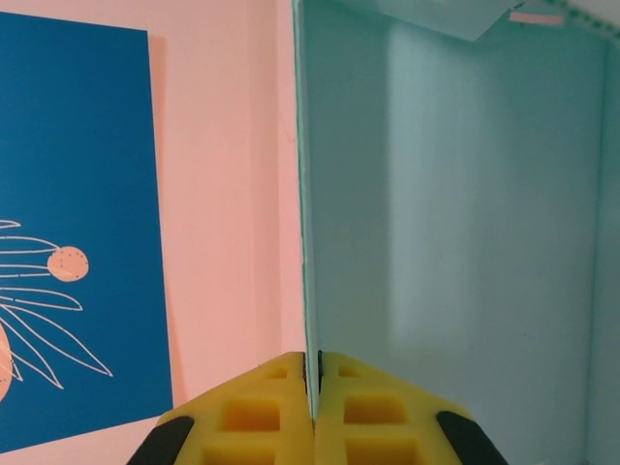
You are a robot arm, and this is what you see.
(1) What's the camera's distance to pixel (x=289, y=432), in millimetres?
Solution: The z-distance from the camera to pixel (x=289, y=432) is 60 millimetres.
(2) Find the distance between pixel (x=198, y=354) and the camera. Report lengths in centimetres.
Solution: Seen from the camera, pixel (x=198, y=354) lies at a depth of 44.1 centimetres.
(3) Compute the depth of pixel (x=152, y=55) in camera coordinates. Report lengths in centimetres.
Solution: The estimated depth of pixel (x=152, y=55) from the camera is 37.6 centimetres.
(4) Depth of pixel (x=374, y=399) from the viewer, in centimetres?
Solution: Along the camera's viewing axis, pixel (x=374, y=399) is 7.1 centimetres out.
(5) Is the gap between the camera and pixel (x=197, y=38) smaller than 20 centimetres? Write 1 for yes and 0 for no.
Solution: 0
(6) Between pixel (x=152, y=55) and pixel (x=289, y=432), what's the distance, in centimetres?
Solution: From pixel (x=152, y=55) to pixel (x=289, y=432) it is 40.7 centimetres.
